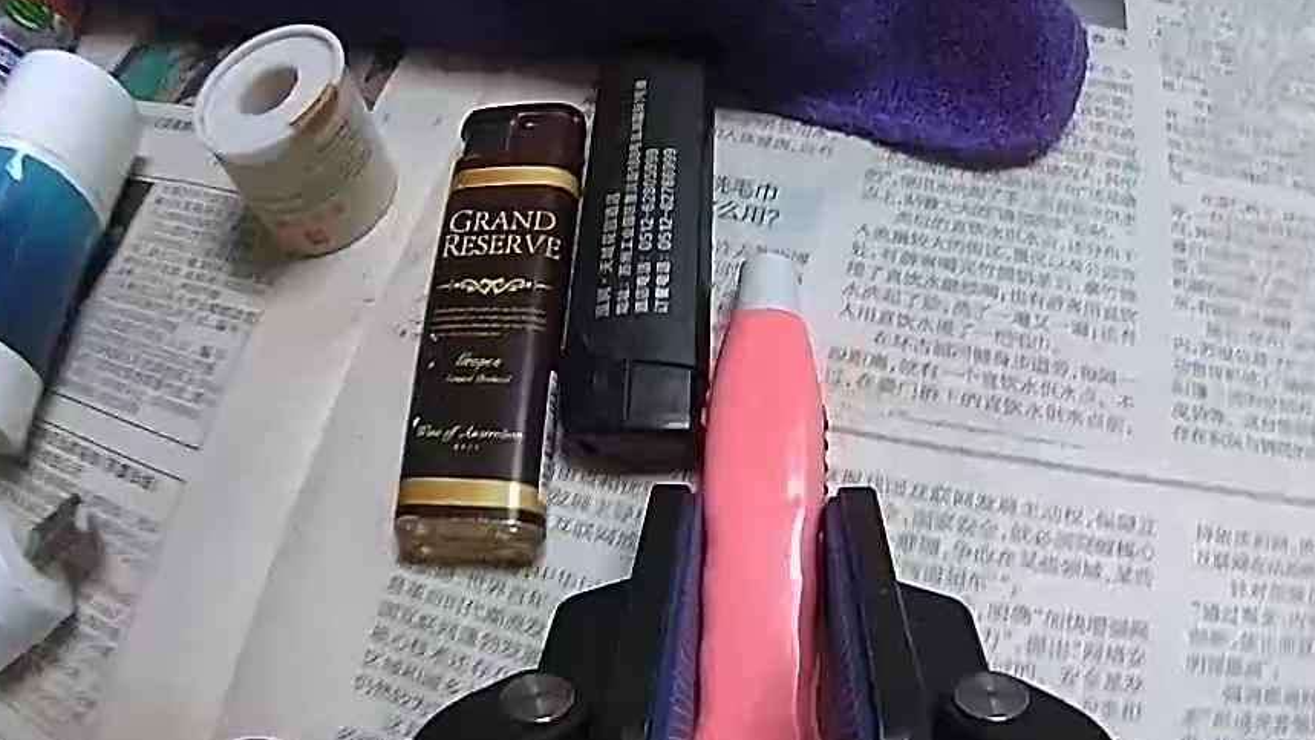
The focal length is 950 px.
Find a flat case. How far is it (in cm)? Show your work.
Pixel: (645, 267)
Edges: (574, 257), (711, 271)
Size in the image = sqrt((711 - 574)^2 + (271 - 257)^2) = 138 px
Actual size: about 2.2 cm
Distance = focal length * actual size / size in the image = 950 * 2.2 / 138 = 15.1 cm
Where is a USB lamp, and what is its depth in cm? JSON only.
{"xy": [2, 589], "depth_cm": 10.4}
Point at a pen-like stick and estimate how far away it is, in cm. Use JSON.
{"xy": [763, 550], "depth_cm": 11.1}
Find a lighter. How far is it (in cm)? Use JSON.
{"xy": [492, 336], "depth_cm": 13.7}
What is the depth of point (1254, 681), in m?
0.112
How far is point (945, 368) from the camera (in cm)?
14.2
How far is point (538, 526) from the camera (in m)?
0.124
